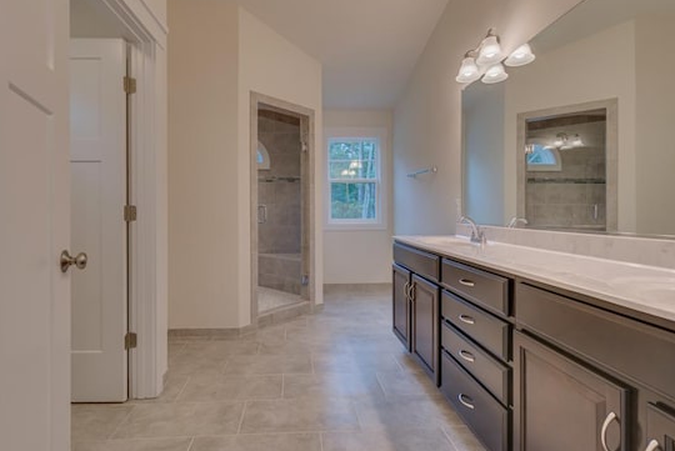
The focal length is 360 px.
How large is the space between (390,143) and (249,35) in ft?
8.27

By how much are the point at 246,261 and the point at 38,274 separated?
2262 mm

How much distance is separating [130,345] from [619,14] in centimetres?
280

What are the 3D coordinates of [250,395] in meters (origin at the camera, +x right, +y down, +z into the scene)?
(-0.50, 0.98, 2.06)

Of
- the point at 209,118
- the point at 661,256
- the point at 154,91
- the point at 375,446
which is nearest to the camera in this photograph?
the point at 661,256

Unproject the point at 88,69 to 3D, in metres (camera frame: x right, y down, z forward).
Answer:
(-1.32, -0.83, 1.83)

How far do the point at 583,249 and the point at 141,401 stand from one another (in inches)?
93.2

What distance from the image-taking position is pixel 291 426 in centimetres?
176

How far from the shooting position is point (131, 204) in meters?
1.91

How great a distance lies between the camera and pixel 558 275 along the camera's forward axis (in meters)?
1.20

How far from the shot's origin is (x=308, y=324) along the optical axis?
3.45m

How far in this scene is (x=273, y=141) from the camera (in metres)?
5.00

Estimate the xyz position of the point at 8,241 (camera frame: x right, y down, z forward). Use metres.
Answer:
(-0.69, 0.03, 0.71)

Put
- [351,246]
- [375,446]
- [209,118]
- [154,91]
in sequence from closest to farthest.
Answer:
[375,446]
[154,91]
[209,118]
[351,246]

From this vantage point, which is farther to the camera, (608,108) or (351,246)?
(351,246)

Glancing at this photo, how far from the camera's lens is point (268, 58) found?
3254mm

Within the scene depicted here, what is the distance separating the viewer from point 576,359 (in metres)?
1.05

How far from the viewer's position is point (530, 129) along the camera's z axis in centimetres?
206

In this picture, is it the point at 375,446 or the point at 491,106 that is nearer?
the point at 375,446

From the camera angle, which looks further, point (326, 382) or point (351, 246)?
point (351, 246)

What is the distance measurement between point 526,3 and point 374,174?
3.05 meters

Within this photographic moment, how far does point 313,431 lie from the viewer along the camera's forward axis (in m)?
1.73

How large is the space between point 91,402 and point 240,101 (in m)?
2.35
